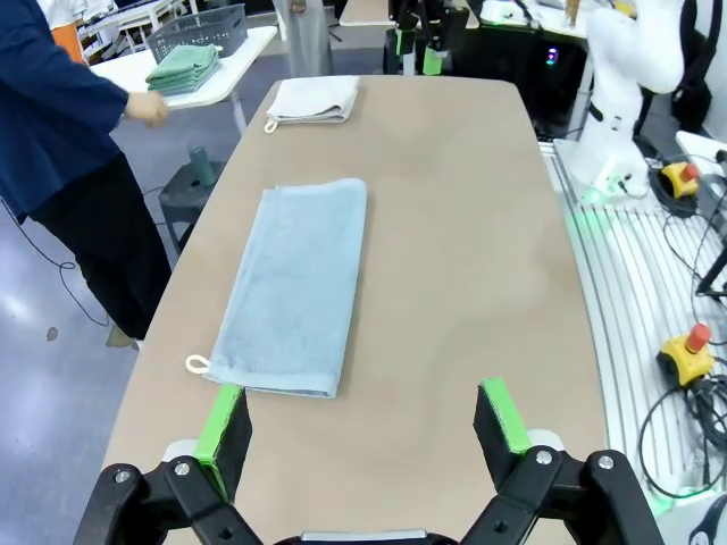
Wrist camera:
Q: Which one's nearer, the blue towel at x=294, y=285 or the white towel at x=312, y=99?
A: blue towel
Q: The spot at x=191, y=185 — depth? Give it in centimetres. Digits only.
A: 145.7
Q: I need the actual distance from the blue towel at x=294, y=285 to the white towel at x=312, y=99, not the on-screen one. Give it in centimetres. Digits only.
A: 48.4
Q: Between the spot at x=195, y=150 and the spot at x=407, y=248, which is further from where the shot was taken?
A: spot at x=195, y=150
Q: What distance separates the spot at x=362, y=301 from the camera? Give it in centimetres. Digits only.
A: 53.4
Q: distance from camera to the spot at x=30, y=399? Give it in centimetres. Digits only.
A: 138.5
